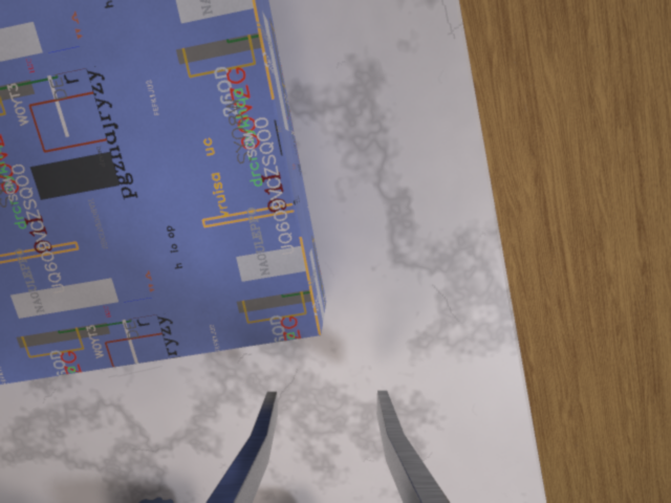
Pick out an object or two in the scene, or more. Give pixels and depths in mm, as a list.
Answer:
- box [147,186]: 138 mm

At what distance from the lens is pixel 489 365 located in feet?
0.63

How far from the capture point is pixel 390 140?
171 mm

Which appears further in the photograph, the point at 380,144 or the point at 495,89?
the point at 495,89

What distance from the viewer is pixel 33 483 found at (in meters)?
0.21

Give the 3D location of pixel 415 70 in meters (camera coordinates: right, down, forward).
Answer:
(0.033, -0.075, 0.165)

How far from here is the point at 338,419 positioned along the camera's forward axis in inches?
7.90

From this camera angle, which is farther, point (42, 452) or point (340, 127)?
point (42, 452)

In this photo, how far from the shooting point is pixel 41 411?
205 mm

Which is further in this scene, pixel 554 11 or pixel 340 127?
pixel 554 11

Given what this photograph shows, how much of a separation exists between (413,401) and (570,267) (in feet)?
2.51

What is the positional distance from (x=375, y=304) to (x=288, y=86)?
104 mm

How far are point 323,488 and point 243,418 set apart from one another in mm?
57

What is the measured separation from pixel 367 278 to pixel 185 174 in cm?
9.1

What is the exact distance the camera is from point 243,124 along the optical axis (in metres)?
0.13

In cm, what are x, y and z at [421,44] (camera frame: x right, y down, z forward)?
(3.5, -8.5, 16.3)

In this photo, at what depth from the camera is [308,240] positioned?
15.9cm

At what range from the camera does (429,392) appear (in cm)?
19.6
